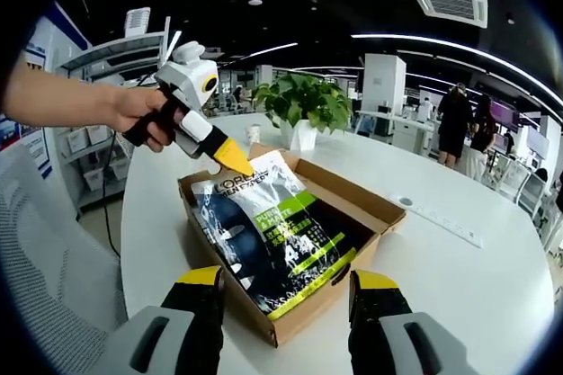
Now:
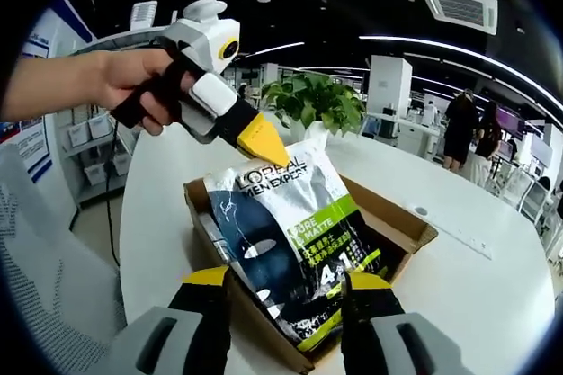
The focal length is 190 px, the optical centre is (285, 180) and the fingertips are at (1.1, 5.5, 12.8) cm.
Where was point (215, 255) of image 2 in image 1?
[205, 241]
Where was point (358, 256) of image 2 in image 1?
[321, 238]
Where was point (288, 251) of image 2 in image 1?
[254, 233]
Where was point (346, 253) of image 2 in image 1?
[308, 235]
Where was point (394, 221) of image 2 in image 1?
[372, 209]
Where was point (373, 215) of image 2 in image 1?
[353, 204]
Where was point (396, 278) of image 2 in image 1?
[359, 255]
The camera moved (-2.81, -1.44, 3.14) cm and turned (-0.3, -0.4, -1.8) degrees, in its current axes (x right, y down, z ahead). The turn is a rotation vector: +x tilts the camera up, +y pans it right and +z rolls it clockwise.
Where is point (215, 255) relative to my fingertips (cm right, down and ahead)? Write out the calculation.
Same point in image 1: (205, 241)
Lens distortion: too large to triangulate
Depth by eye ≈ 20.1 cm
Right of the camera ≈ -8.2 cm
Down from the camera ≈ 8.8 cm
From the fingertips = (right, down, depth) - fingertips = (-8.2, 8.8, 20.1) - (1.1, 5.5, 12.8) = (-9.3, 3.3, 7.3) cm
Between the fingers? no
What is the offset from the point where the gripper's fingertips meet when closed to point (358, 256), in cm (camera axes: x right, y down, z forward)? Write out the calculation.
Same point in image 1: (321, 238)
Lens distortion: too large to triangulate
Depth by eye ≈ 14.8 cm
Right of the camera ≈ 6.4 cm
Down from the camera ≈ 6.6 cm
From the fingertips = (right, down, depth) - fingertips = (6.4, 6.6, 14.8) - (1.1, 5.5, 12.8) = (5.3, 1.1, 2.0) cm
Between the fingers? no
